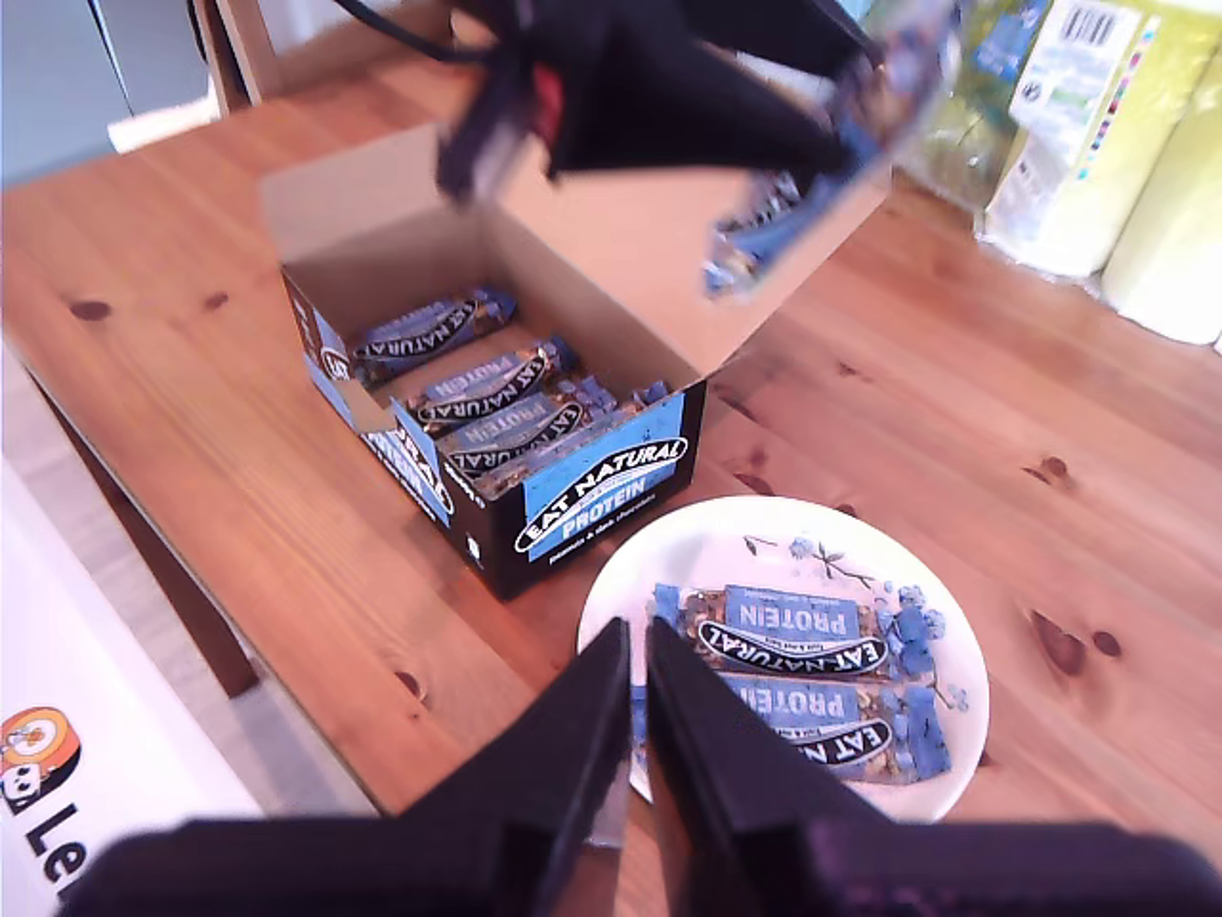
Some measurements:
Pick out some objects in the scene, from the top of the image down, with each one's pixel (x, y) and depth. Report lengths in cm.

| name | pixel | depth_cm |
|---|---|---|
| open cardboard box | [363, 237] | 56.9 |
| white plate | [753, 541] | 47.9 |

